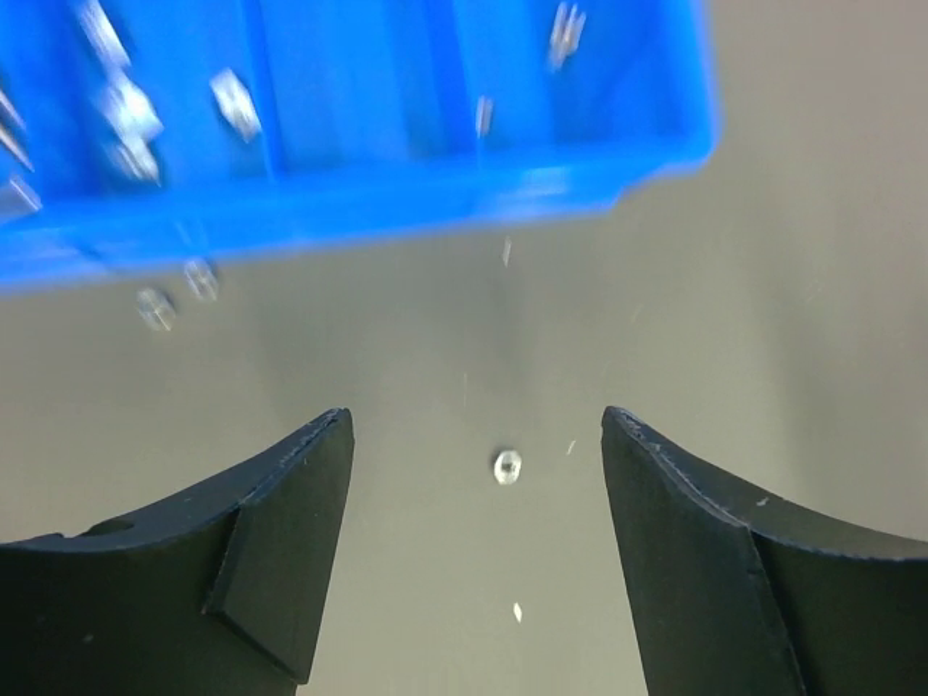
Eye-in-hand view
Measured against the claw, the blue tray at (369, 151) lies left.
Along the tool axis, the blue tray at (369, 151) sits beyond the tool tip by 0.17 m.
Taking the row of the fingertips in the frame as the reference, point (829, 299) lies above it.
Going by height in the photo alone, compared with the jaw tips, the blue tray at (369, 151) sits higher.
